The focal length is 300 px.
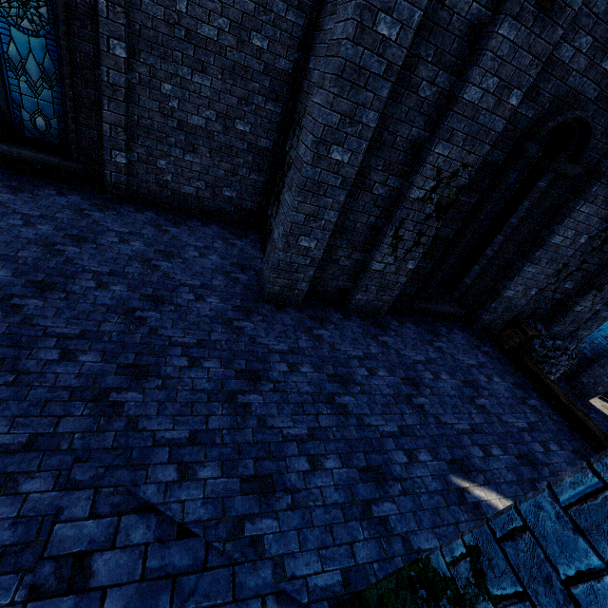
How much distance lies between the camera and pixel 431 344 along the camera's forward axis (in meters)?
6.84

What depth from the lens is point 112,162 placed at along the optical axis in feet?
22.1

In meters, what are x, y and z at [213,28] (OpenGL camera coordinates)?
(-1.72, 5.22, -5.77)

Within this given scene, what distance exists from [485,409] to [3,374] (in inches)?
284

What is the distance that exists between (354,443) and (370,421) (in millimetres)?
519

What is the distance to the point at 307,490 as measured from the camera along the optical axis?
11.4ft

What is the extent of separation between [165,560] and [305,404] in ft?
7.49

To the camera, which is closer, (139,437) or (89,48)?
(139,437)

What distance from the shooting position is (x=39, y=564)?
7.86 feet

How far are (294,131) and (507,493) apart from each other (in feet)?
24.4

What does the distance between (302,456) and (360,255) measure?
3.89 meters

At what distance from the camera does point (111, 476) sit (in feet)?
9.77

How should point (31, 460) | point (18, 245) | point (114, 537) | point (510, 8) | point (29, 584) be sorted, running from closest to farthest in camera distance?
point (29, 584) < point (114, 537) < point (31, 460) < point (510, 8) < point (18, 245)

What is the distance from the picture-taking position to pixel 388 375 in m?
5.50

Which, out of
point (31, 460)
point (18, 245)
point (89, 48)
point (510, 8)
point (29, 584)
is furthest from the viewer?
point (89, 48)

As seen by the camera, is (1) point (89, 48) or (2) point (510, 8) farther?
(1) point (89, 48)

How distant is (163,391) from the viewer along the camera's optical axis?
12.6 ft

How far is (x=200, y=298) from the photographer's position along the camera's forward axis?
215 inches

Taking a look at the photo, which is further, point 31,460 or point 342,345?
point 342,345

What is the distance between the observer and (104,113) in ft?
20.2

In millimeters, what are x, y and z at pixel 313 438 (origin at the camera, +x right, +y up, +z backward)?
(119, -1779, -4023)

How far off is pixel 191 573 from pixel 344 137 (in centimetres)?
530

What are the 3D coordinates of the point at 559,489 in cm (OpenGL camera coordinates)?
(98, -71, -116)
